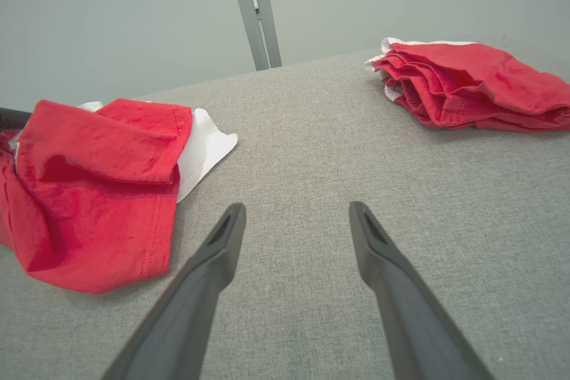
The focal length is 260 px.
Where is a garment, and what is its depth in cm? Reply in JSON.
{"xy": [92, 184], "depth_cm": 22.3}
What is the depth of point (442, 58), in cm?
24.9
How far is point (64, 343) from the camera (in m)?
0.18
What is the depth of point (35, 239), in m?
0.18
